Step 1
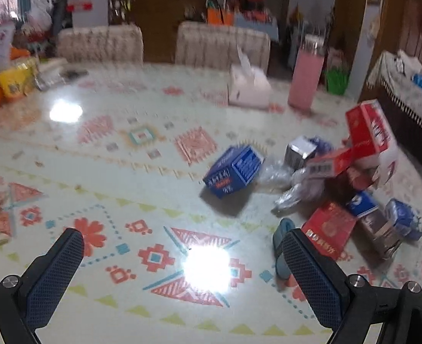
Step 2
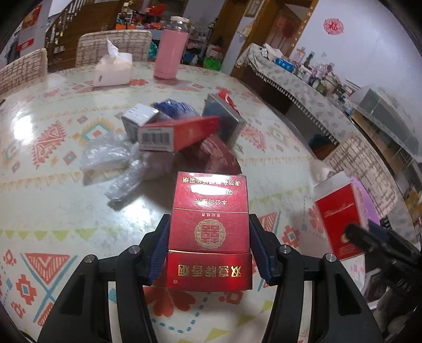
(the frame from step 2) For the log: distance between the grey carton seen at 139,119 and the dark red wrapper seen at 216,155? ~9.8 cm
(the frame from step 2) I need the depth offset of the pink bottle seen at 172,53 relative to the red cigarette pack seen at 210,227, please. ~21.5 cm
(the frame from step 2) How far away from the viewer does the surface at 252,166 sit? ~24.9 cm
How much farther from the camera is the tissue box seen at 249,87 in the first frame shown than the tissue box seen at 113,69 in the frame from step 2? 24.1 cm
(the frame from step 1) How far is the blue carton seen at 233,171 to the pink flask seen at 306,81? ~39.6 cm
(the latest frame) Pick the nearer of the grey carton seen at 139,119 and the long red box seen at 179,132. The long red box
